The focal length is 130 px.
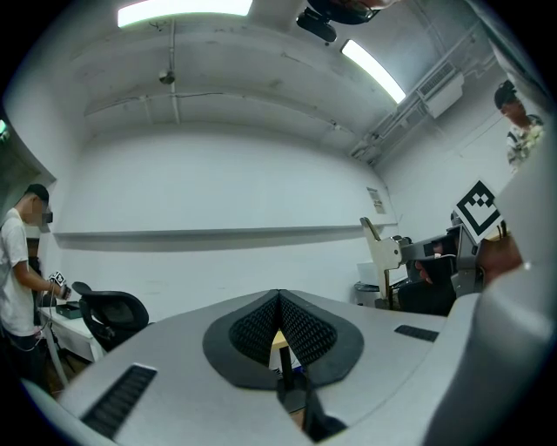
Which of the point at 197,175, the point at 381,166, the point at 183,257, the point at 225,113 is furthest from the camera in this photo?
the point at 381,166

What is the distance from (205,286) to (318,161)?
222.4 centimetres

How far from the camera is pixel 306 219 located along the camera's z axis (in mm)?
1430

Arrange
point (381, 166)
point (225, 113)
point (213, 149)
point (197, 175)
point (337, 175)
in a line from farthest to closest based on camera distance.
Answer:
point (381, 166), point (337, 175), point (225, 113), point (213, 149), point (197, 175)

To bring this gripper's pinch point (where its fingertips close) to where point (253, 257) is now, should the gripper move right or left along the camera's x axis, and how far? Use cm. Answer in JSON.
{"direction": "left", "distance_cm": 24.7}

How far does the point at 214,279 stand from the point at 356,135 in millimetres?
3132

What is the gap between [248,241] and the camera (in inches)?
51.03

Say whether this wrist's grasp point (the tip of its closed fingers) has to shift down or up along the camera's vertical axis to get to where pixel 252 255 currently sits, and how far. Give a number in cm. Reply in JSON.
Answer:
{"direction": "down", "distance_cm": 25.9}

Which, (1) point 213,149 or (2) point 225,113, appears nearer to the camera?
(1) point 213,149

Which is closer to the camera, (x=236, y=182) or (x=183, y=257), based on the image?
(x=183, y=257)

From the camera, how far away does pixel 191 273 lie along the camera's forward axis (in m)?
1.02

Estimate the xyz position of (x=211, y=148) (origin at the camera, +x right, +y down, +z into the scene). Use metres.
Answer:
(-0.807, -0.924, 1.380)

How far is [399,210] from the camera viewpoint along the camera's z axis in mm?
2242

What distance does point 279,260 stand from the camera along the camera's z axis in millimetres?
1331

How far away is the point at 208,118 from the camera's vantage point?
4.909 feet

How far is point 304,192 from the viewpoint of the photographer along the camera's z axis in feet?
5.14

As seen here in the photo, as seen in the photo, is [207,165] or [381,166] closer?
[207,165]

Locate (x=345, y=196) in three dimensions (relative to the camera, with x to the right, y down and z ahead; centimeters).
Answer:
(100.8, -41.4, 182.8)

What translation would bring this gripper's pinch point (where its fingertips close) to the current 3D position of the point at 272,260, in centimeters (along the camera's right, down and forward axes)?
(-6.0, 31.4, 119.7)

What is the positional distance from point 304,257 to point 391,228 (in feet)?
7.20

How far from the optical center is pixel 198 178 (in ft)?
3.91

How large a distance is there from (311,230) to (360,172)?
1.86 meters

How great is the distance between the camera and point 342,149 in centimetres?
233.8

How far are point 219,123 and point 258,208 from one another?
1557 mm

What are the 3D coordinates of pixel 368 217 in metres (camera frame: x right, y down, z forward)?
(1.453, -0.106, 1.865)

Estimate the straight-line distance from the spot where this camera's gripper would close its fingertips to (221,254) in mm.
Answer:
1210

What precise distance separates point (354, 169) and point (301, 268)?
2215 millimetres
